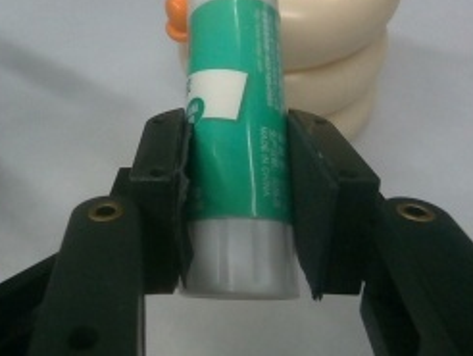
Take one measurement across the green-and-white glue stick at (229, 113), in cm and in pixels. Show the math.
True size: about 2.1 cm
Edge pixels: (187, 113), (285, 113)
Size in the image = 285 - 187 = 98 px
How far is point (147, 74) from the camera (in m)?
0.288
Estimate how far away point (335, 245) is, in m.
0.067
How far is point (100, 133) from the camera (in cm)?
25.7
